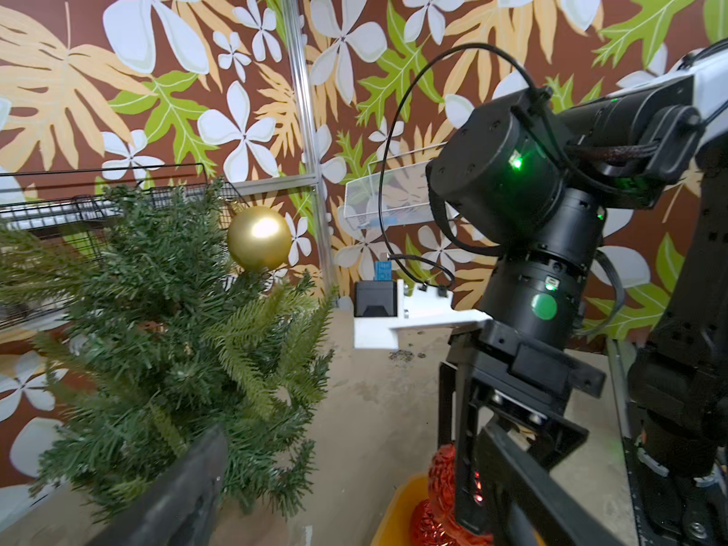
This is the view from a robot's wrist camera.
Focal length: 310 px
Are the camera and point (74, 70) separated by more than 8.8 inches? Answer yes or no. yes
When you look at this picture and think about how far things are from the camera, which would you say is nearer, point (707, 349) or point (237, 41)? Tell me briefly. Between point (707, 349) and point (237, 41), the lens is nearest to point (707, 349).
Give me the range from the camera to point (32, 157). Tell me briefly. The estimated depth of point (32, 157) from the camera is 17.0 inches.
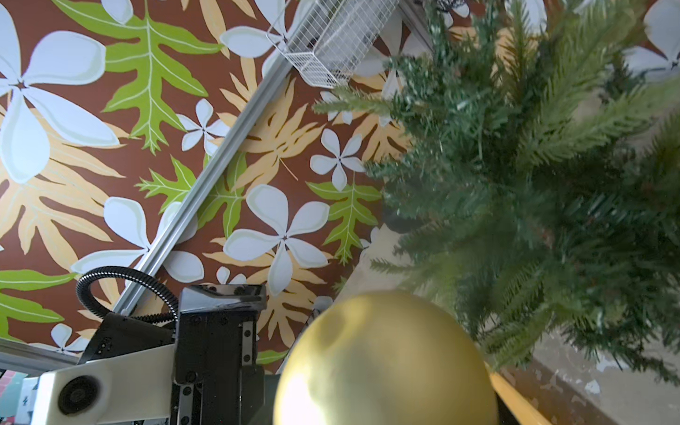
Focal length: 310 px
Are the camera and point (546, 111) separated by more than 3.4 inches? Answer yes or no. yes
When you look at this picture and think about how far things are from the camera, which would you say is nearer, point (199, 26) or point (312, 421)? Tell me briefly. Between point (199, 26) and point (312, 421), the lens is nearest to point (312, 421).
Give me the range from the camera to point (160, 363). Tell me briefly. The estimated depth of point (160, 363) from the camera is 10.1 inches.
